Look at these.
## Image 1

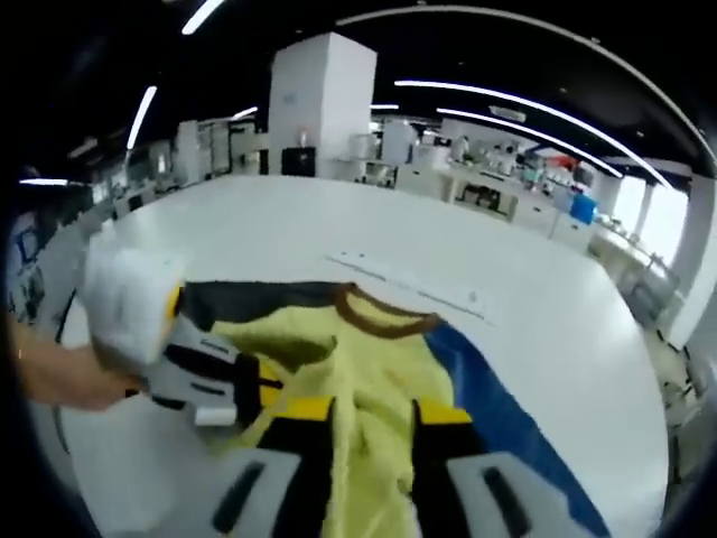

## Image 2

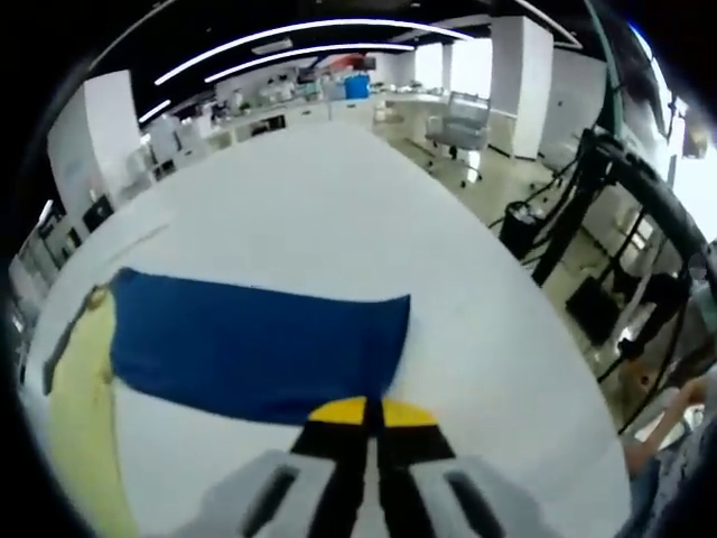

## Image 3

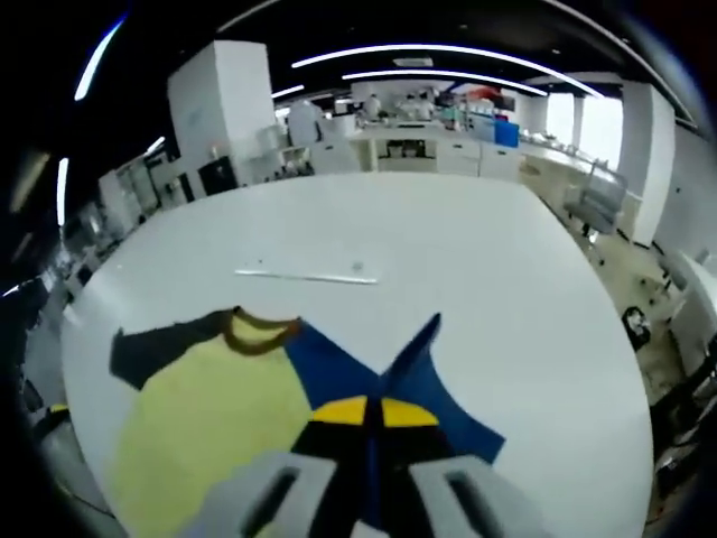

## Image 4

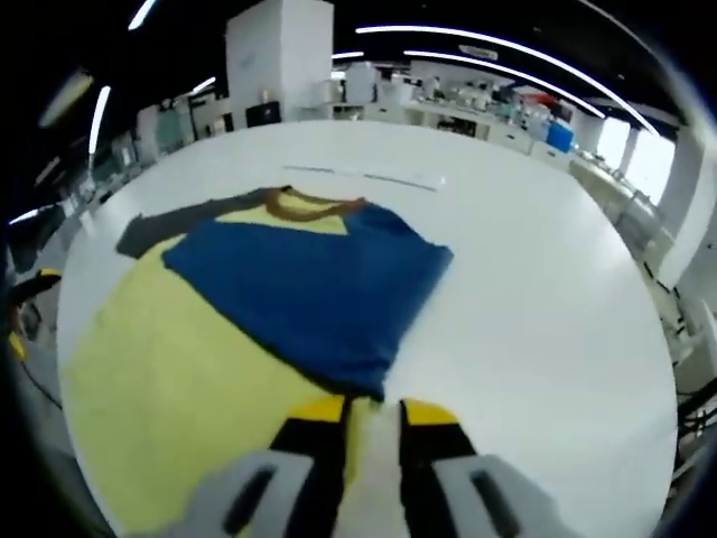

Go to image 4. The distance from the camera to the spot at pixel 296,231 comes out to 0.231 m.
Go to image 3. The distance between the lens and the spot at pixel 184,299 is 0.378 m.
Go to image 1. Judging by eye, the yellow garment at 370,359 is 0.235 m from the camera.
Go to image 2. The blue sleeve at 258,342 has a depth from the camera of 0.153 m.
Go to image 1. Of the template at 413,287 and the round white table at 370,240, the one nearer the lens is the template.
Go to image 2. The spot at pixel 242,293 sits 0.185 m from the camera.
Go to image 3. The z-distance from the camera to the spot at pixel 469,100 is 3.554 m.
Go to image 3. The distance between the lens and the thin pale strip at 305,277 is 0.385 m.
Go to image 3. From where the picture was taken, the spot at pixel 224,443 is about 0.173 m away.
